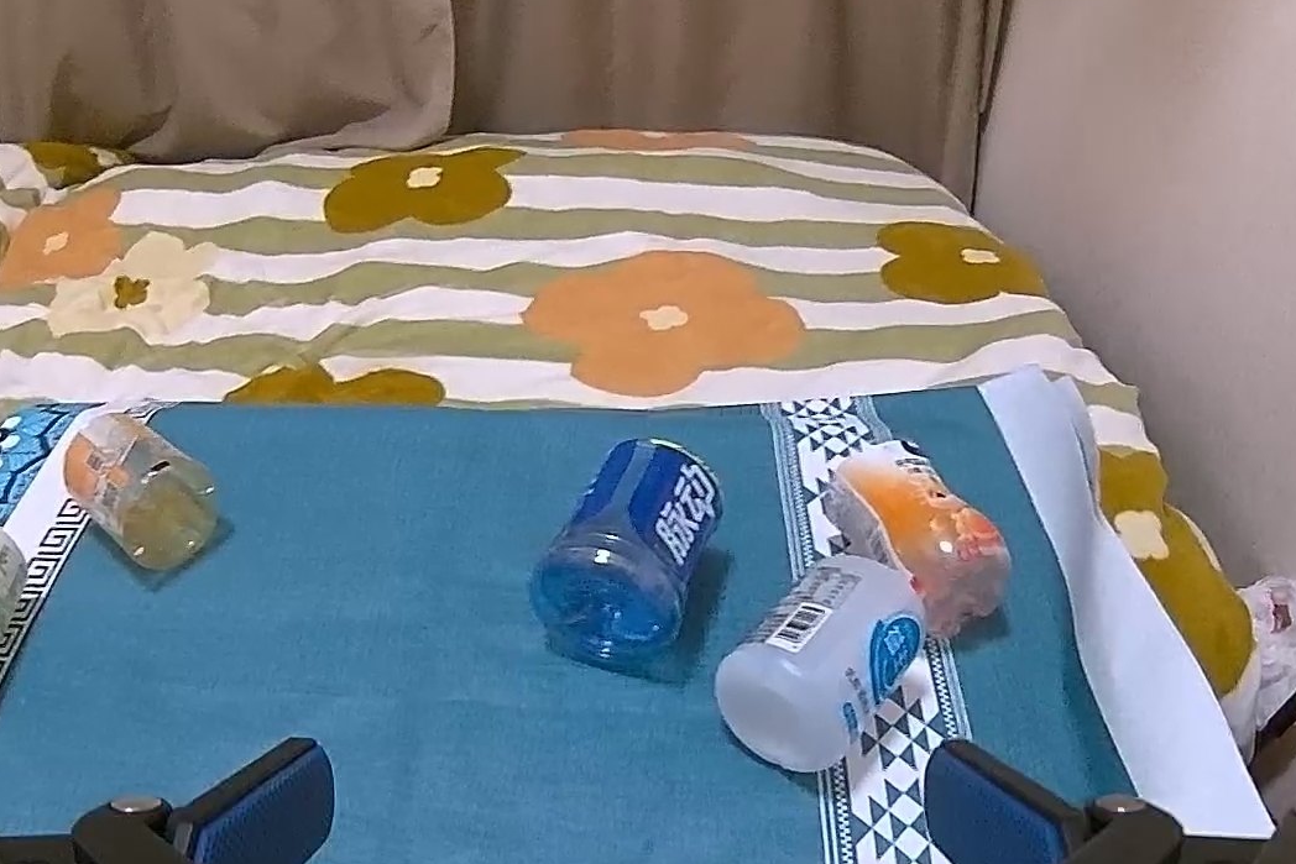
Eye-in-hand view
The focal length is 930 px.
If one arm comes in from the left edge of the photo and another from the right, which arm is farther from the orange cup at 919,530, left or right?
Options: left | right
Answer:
left
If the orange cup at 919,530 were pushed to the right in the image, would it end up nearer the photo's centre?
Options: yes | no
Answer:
no
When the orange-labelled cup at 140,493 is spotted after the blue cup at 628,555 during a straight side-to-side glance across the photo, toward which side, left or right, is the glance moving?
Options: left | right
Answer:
left
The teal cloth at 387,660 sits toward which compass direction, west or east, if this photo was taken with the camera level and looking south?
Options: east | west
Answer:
east
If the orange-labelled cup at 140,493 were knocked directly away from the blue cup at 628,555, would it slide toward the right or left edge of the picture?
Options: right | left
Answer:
left
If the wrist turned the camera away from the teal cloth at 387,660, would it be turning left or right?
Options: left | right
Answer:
right
